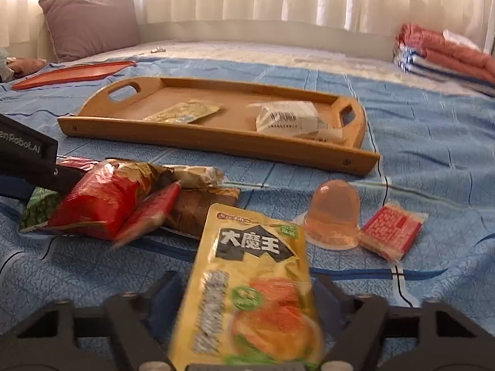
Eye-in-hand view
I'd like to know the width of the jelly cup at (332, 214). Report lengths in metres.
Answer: 0.037 metres
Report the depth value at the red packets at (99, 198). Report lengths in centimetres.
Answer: 17.9 centimetres
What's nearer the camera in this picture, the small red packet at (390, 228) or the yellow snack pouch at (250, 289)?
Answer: the yellow snack pouch
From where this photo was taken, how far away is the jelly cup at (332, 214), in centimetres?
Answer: 20.5 centimetres
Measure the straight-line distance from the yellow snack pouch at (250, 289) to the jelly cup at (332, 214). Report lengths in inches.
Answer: 4.1 inches
